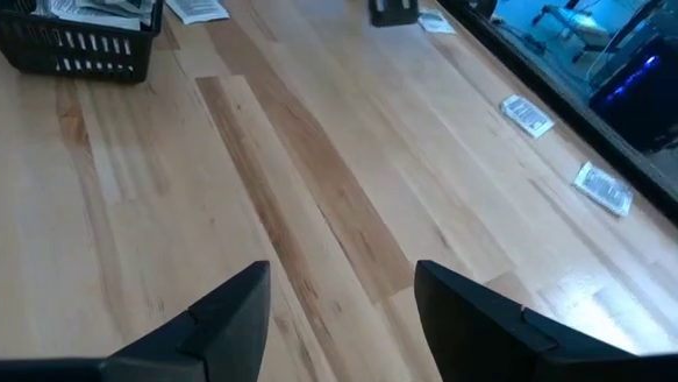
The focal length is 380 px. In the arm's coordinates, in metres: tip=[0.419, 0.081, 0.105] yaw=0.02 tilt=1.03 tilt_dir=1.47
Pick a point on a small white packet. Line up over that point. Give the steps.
Small white packet: at (599, 185)
Going straight down, the gripper lands at: (289, 377)
Gap right in the image ≈ 0.318 m
Gap up in the image ≈ 0.207 m
Image right, in the arm's axes = (cos(yaw), sin(yaw)) = (cos(0.02), sin(0.02)) = (1.000, 0.020)
Image up, in the arm's axes = (-sin(yaw), cos(yaw)) = (-0.020, 1.000)
Move = gap right × image right + gap up × image up = 0.318 × (1.000, 0.020) + 0.207 × (-0.020, 1.000) = (0.314, 0.213) m
Target = tip + move = (0.419, 0.081) + (0.314, 0.213) = (0.733, 0.294) m
Distance to move = √(0.314² + 0.213²) = 0.379 m
Lined up before the move (within 0.02 m)? 0.379 ≥ 0.02, so no
